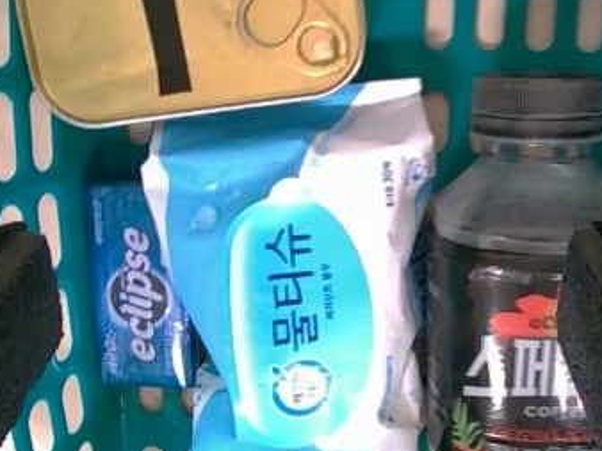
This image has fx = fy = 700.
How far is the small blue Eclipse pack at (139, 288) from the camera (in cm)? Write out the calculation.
Actual size ≈ 7.5 cm
Opposite edges: (131, 184), (148, 385)
Apparent size = √((148 − 131)² + (385 − 184)²) = 202 px
Depth = focal length × actual size / apparent size = 700 × 7.5 / 202 = 26.0 cm
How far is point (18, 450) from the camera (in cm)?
22.3
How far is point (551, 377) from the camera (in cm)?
19.8
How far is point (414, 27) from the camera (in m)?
0.249
